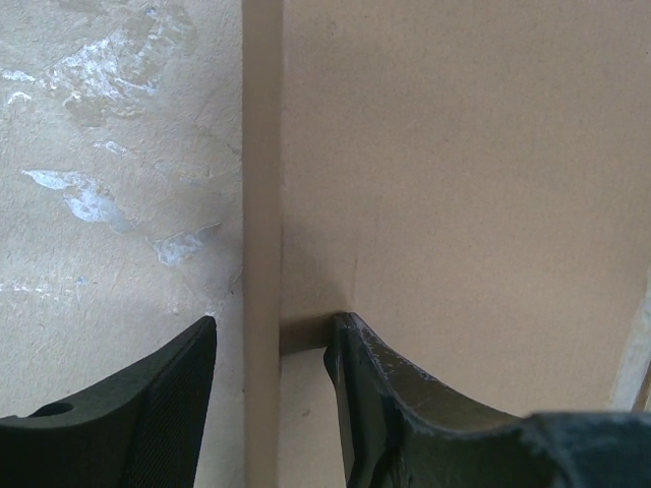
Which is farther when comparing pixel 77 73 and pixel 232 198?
pixel 232 198

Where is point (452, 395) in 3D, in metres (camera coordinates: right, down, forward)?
(0.024, 0.029, 0.084)

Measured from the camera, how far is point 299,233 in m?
0.146

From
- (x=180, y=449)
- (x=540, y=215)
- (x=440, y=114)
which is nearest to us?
(x=180, y=449)

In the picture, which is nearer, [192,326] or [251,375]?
[192,326]

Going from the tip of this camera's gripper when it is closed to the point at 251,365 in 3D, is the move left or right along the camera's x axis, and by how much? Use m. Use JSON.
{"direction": "left", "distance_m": 0.020}

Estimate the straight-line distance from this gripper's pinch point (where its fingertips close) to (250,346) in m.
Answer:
0.064

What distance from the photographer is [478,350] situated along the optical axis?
0.177m

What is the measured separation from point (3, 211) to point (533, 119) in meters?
0.195

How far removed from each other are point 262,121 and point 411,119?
4.9cm

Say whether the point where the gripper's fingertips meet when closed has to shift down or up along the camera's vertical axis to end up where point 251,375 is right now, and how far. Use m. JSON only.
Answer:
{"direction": "down", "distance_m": 0.038}

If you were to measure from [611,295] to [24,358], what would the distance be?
0.806 ft

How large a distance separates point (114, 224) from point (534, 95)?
16.3 centimetres

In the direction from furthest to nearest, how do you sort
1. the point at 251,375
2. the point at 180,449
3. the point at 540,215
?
the point at 251,375
the point at 540,215
the point at 180,449

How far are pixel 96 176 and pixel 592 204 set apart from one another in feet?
0.628

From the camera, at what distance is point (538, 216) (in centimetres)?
16.7

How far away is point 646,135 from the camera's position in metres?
0.171

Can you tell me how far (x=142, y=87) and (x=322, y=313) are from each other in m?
0.108

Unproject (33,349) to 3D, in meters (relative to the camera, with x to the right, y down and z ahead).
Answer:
(-0.121, 0.043, 0.172)

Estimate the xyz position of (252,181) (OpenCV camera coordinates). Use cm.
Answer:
(-3.1, -2.6, 18.4)

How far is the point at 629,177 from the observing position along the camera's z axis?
17.4 centimetres

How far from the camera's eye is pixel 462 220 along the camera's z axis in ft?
0.519

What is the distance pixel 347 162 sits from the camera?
0.145m

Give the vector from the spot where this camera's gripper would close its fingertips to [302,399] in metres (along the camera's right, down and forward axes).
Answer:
(0.007, 0.032, 0.013)

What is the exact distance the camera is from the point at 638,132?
16.9cm

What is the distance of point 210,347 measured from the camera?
0.129 m

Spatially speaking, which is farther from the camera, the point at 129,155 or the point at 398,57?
the point at 129,155
